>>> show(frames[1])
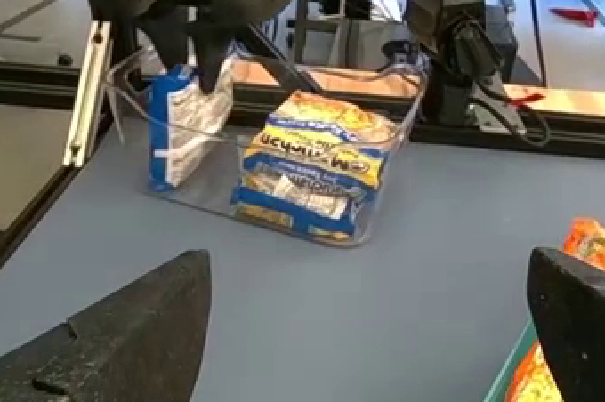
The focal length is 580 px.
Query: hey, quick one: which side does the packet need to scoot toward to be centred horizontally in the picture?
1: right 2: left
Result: 1: right
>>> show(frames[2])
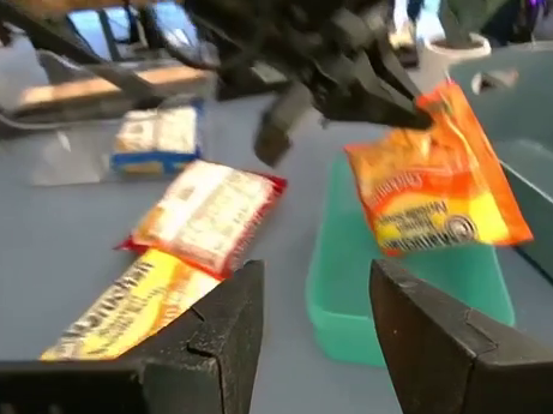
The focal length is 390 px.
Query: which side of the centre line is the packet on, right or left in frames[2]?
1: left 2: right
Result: 2: right
